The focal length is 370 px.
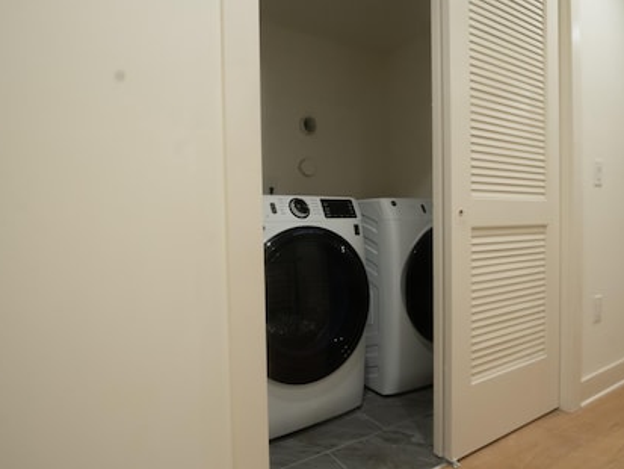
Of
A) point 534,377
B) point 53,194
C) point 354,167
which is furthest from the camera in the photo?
point 354,167

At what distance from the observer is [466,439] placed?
1215mm

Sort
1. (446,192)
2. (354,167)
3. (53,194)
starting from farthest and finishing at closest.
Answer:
1. (354,167)
2. (446,192)
3. (53,194)

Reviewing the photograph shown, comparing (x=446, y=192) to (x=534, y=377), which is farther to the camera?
(x=534, y=377)

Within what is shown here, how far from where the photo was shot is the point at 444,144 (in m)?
1.16

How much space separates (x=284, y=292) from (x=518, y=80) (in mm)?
1129

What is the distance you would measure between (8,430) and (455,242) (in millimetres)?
1123

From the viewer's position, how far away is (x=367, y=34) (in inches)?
96.2

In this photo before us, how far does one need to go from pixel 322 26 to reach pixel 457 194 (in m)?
1.72

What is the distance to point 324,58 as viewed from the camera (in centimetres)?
252

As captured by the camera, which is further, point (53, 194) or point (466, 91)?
point (466, 91)

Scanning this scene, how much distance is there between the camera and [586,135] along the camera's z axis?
1.53m

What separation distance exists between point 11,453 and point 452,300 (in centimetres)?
109

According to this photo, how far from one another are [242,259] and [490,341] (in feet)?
3.17

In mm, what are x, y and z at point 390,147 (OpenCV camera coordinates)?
(569, -628, 2696)

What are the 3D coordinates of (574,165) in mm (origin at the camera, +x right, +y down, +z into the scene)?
(1024, -268, 1444)

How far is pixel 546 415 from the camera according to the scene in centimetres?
147

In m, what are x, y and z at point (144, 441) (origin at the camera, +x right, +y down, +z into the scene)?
(-0.31, 0.38, 0.70)

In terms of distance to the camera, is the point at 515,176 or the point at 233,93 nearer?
the point at 233,93

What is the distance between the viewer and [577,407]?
1.50 metres

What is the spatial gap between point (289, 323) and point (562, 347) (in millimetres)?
1095

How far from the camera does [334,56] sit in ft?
8.41

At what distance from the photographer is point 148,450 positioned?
27.8 inches
